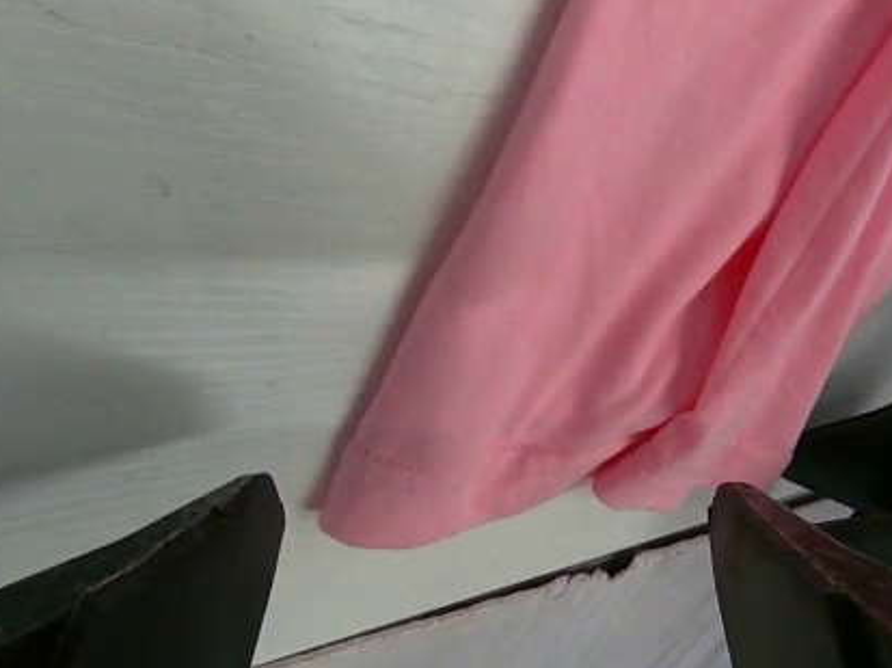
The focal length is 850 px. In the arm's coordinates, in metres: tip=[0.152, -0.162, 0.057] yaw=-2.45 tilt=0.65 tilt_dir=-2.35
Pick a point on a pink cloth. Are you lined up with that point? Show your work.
Pink cloth: at (789, 59)
Where the gripper would land if lowered straight down: (369, 361)
Error right in the image ≈ 0.102 m
Error up in the image ≈ 0.038 m
Image right, in the arm's axes = (cos(yaw), sin(yaw)) = (cos(-2.45), sin(-2.45)) = (-0.770, -0.638)
Image up, in the arm's axes = (-sin(yaw), cos(yaw)) = (0.638, -0.770)
Move = error right * image right + error up * image up = 0.102 * (-0.770, -0.638) + 0.038 * (0.638, -0.770) = (-0.054, -0.094) m
Goal = tip + move = (0.152, -0.162) + (-0.054, -0.094) = (0.098, -0.256) m
Length of the move = sqrt((-0.054)^2 + (-0.094)^2) = 0.108 m
Lined up (within 0.02 m)? 0.108 >= 0.02, so no
